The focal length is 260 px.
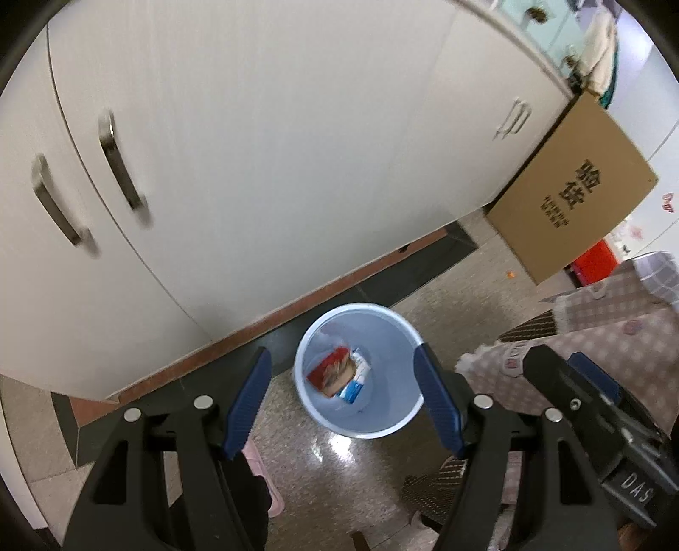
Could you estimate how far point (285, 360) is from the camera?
671 millimetres

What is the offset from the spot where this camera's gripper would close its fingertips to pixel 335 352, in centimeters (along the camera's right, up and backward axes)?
(-1.6, -14.0, -51.3)

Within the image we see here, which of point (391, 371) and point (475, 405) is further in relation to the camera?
point (391, 371)

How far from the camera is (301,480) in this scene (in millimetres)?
529

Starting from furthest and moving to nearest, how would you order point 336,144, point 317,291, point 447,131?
1. point 317,291
2. point 447,131
3. point 336,144

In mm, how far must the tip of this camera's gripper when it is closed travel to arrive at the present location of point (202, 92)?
211

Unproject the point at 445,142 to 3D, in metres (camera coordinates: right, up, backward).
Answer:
(0.195, 0.264, -0.412)

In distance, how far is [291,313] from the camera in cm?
72.9

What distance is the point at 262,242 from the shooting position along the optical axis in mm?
376

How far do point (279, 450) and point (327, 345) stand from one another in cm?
31.2

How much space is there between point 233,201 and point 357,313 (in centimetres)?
32.0

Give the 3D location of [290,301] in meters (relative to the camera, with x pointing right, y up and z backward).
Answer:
(-0.131, -0.047, -0.668)

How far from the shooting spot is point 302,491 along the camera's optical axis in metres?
0.514

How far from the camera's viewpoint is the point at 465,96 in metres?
0.308

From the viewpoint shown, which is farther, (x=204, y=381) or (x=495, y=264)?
(x=495, y=264)

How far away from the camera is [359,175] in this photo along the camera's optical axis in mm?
368

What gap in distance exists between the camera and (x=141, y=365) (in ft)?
1.413

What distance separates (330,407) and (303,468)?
0.618 feet

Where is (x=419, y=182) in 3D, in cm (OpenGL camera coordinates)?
(16.4, 21.2, -50.4)

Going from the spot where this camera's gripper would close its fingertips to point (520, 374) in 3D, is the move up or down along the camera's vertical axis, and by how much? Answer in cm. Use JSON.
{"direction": "down", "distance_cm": 10.1}

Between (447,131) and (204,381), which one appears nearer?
(447,131)

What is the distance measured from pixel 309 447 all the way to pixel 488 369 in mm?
479

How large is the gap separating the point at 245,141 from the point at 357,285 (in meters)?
0.642

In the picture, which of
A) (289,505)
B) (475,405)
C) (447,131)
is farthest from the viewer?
(289,505)

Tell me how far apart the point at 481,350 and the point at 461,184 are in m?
0.481

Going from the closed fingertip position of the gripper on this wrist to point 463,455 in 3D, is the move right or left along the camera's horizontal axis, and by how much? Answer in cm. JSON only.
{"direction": "right", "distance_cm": 3.5}

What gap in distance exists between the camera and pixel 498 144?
0.537 m
